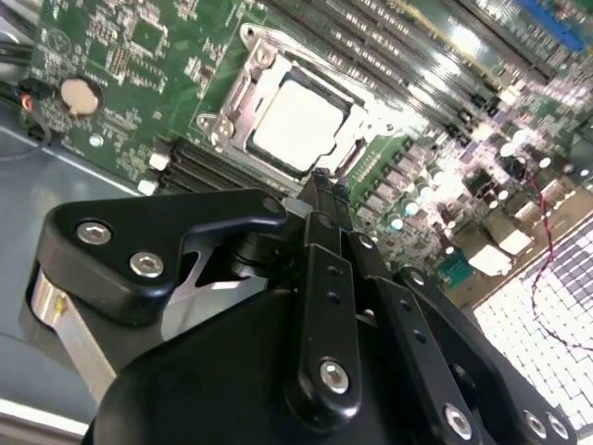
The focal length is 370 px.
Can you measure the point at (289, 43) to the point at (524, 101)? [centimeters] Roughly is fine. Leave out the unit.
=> 14
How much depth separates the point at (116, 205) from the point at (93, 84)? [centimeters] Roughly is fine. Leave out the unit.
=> 12
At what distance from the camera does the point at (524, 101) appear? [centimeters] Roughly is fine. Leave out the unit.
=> 21
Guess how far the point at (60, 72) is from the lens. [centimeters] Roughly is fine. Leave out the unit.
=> 20
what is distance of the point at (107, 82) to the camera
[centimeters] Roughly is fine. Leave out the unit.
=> 21
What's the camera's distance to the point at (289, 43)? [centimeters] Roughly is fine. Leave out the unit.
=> 19
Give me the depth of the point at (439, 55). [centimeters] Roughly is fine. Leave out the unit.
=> 19
